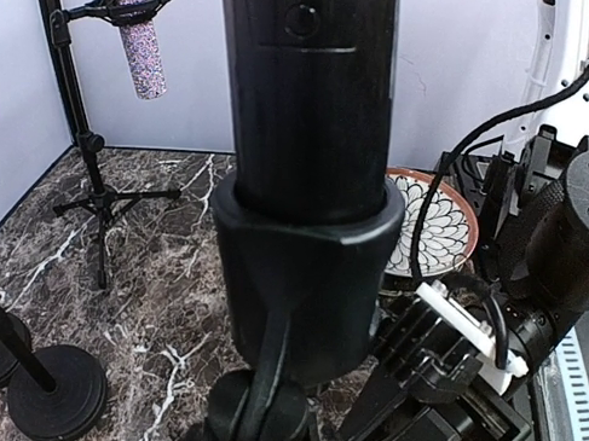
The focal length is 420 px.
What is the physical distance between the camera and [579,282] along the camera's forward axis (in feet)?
0.519

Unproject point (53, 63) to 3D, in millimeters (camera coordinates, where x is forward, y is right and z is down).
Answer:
(660, -454, -304)

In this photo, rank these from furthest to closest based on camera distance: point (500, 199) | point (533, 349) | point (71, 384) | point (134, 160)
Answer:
1. point (134, 160)
2. point (500, 199)
3. point (71, 384)
4. point (533, 349)

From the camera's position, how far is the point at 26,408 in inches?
12.48

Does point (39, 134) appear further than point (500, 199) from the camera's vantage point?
Yes

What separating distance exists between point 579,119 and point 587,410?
0.319 m

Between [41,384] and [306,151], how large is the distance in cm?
39.0

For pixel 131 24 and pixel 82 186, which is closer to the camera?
pixel 131 24

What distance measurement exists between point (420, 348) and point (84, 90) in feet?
2.717

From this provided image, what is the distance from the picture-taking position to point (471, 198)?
2.030ft

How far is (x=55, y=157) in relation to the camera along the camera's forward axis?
70.6cm

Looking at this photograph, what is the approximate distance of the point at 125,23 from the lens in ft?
1.235

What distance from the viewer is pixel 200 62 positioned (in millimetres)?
682

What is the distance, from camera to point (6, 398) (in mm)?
338

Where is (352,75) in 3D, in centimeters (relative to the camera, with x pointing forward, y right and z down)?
(6.5, 1.0, -2.4)

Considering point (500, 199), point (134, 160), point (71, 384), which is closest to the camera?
point (71, 384)

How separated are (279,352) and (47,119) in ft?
2.555

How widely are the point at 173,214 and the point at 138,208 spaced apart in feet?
0.198

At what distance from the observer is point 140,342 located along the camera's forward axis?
0.413 meters

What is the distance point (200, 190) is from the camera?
0.622 metres

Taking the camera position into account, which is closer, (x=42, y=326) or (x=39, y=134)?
(x=42, y=326)

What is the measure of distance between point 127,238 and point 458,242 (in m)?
0.439

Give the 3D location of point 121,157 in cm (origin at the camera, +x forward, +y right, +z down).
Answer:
(69.7, -31.0, -11.4)
